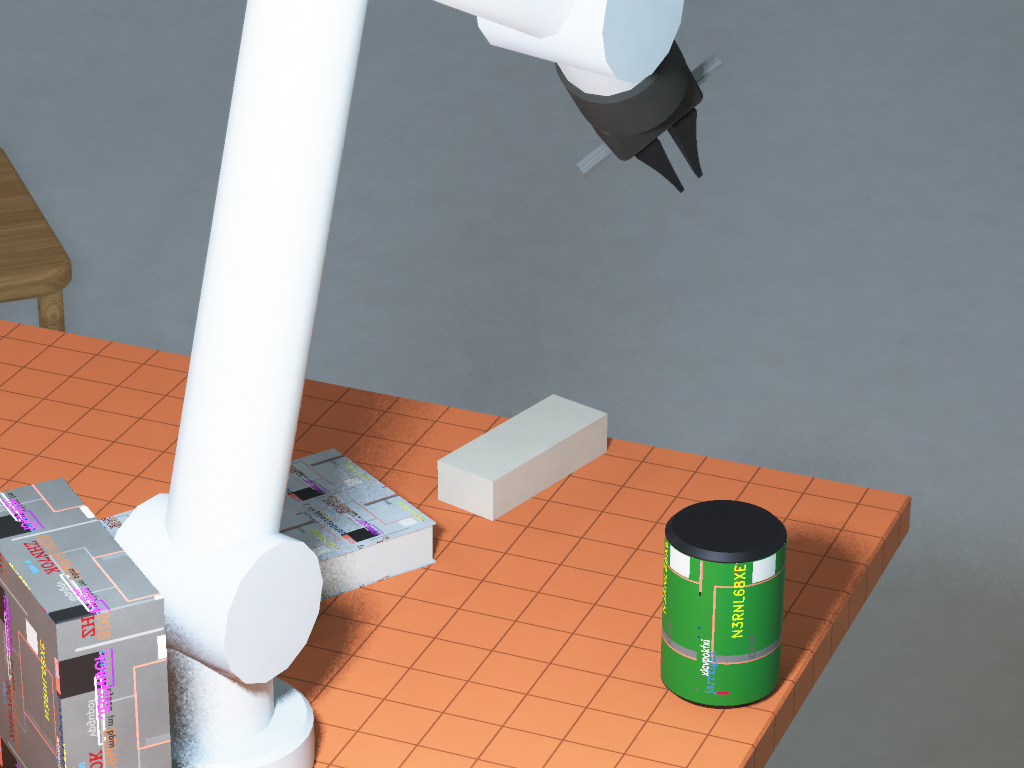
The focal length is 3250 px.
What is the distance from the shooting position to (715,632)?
196.6 centimetres

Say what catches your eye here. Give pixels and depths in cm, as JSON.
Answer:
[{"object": "can", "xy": [723, 603], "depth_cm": 195.6}]

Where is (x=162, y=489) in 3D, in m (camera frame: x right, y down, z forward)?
(-0.241, 0.073, 2.240)

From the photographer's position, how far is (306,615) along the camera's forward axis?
188.3 centimetres

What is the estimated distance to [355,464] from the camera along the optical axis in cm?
221.1

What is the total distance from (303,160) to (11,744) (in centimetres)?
35.9

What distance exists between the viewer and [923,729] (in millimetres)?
3611

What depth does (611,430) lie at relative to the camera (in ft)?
13.936

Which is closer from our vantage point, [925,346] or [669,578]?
[669,578]

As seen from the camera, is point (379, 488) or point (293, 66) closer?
point (293, 66)

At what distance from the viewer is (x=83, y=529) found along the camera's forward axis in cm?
175.0

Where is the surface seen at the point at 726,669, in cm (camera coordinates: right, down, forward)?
(13.0, 17.3, 197.7)

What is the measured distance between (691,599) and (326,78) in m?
0.405

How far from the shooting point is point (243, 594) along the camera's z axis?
1826 mm

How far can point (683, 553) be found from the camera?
1954 mm

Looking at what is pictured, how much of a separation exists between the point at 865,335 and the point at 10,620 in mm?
2880

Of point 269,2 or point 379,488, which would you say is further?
point 379,488

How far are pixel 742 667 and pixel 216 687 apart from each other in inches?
12.89
